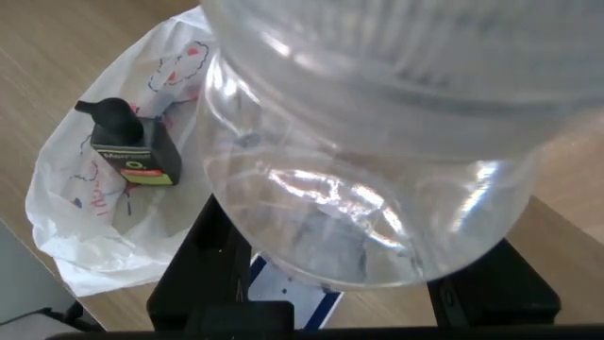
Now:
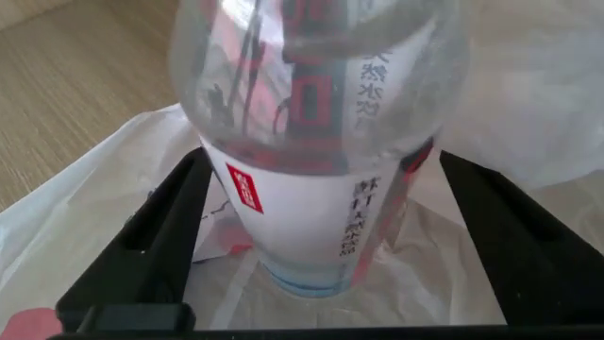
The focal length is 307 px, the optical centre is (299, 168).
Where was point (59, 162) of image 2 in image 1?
[100, 64]
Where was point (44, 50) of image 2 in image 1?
out of view
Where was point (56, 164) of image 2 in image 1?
[98, 64]
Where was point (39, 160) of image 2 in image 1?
[87, 62]
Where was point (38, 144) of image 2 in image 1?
[83, 53]
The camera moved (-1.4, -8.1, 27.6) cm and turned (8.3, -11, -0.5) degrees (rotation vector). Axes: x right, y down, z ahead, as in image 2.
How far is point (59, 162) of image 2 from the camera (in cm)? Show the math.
Same point in image 1: (100, 64)
Lens distortion: small
With the camera's turn undone = (100, 64) rotated by (-8.3, 11, 0.5) degrees = (181, 118)
Disparity in x = 181 - 59 = 122 px
Pixels from centre = 181 - 299 = -118 px
Depth = (focal length · move right - pixels from centre · move ahead) / disparity = (307 · (-1.4) - (-118) · 27.6) / 122 = (-429.8 - (-3256.8)) / 122 = 2827 / 122 = 23.2 cm
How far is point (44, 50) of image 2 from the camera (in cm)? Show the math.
Same point in image 1: out of view, so can't triangulate
Depth ≈ 30.6 cm
